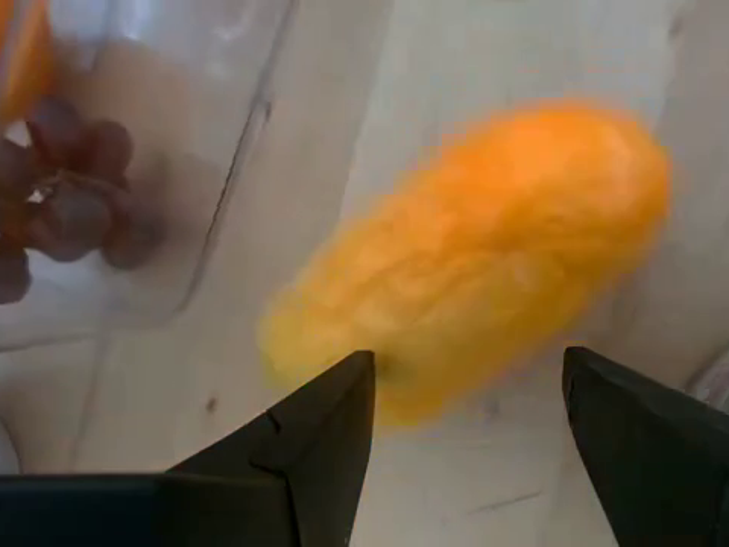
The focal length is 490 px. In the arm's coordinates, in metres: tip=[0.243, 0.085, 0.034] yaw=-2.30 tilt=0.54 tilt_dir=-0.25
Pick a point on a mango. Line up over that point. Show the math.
Mango: at (467, 252)
Spot straight below the gripper: (473, 362)
Gap right in the image ≈ 0.000 m
Gap up in the image ≈ 0.025 m
Image right, in the arm's axes = (cos(yaw), sin(yaw)) = (cos(-2.30), sin(-2.30)) = (-0.666, -0.746)
Image up, in the arm's axes = (-sin(yaw), cos(yaw)) = (0.746, -0.666)
Move = gap right * image right + gap up * image up = 0.000 * (-0.666, -0.746) + 0.025 * (0.746, -0.666) = (0.019, -0.017) m
New position = tip + move = (0.243, 0.085) + (0.019, -0.017) = (0.262, 0.068) m
Distance to move = sqrt(0.019^2 + (-0.017)^2) = 0.025 m
Lined up before moving (within 0.02 m)? 0.025 >= 0.02, so no
